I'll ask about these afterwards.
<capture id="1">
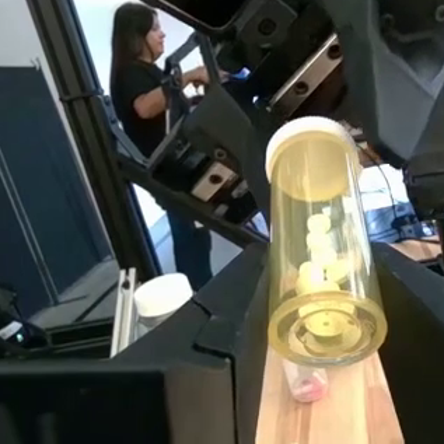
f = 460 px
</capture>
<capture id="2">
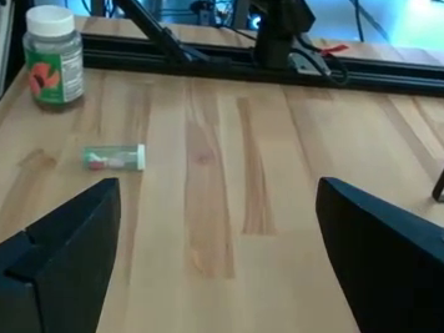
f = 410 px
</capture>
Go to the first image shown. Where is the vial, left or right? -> Right.
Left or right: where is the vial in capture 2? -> Left.
